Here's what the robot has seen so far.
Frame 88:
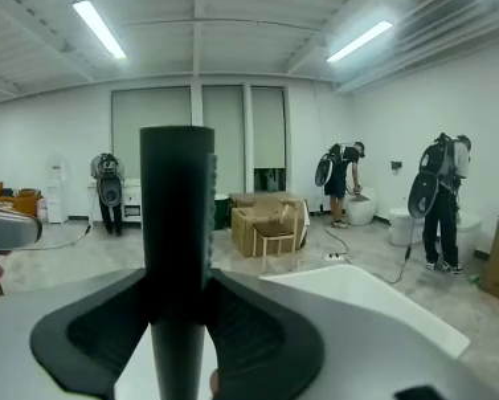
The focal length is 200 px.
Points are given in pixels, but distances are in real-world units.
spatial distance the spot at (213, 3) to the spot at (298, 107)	259 cm
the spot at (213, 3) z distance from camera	163 cm
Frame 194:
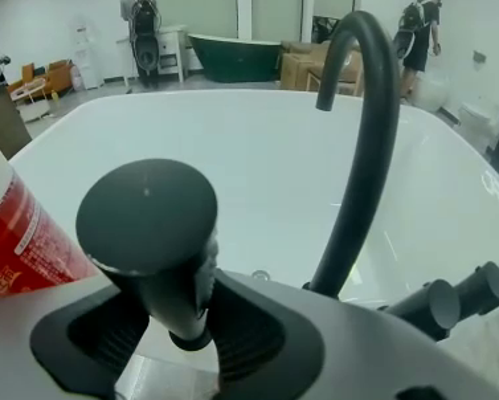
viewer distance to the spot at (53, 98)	218 cm
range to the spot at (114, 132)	66 cm
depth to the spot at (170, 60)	235 cm
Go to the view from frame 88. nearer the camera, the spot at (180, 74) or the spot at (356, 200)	the spot at (180, 74)
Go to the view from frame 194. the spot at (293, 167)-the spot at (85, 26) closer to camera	the spot at (293, 167)
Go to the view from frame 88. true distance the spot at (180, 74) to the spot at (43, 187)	367 cm
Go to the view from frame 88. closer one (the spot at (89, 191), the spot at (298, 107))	the spot at (89, 191)
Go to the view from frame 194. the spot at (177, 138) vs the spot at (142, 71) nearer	the spot at (177, 138)
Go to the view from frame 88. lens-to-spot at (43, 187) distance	265 cm
